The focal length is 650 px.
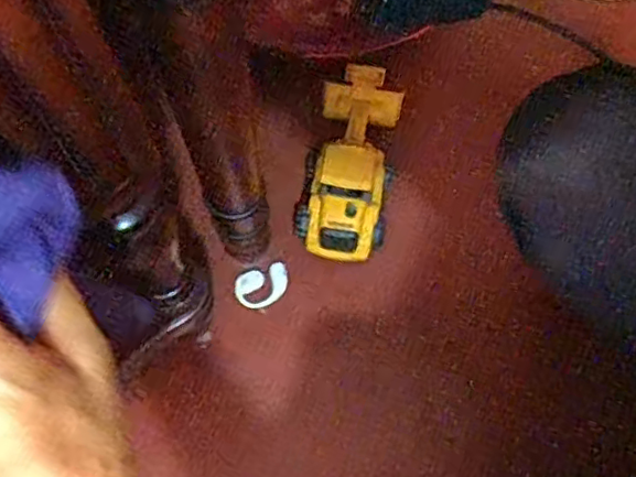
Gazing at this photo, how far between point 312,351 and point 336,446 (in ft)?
0.313

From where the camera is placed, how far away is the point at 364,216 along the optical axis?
642mm

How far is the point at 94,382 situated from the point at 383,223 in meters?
0.468

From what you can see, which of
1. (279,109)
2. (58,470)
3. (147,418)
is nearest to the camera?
(58,470)

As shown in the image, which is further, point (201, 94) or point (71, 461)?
point (201, 94)

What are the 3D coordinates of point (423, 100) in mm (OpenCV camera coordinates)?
(116, -151, 703)

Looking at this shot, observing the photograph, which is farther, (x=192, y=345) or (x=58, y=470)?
(x=192, y=345)

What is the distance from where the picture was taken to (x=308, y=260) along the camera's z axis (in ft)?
2.216

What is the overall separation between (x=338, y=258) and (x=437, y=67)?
0.223 meters

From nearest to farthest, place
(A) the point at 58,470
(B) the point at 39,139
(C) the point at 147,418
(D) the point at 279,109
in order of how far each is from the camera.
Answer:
1. (A) the point at 58,470
2. (B) the point at 39,139
3. (C) the point at 147,418
4. (D) the point at 279,109

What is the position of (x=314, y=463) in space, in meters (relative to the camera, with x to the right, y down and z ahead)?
(-0.003, 0.221, 0.655)

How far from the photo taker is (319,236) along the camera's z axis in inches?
25.67

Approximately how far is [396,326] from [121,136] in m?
0.329

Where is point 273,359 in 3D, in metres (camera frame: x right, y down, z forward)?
(-0.045, 0.122, 0.671)

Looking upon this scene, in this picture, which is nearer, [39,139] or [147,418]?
[39,139]

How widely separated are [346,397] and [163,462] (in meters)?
0.186

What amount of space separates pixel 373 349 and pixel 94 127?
0.348m

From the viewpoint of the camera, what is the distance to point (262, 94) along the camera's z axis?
0.698 m

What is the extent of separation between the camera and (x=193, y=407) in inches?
25.72

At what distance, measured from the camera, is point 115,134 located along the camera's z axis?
60.6 cm

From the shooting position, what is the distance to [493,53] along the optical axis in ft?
2.105

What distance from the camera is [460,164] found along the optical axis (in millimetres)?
755

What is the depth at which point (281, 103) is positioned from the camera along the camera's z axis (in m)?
0.705
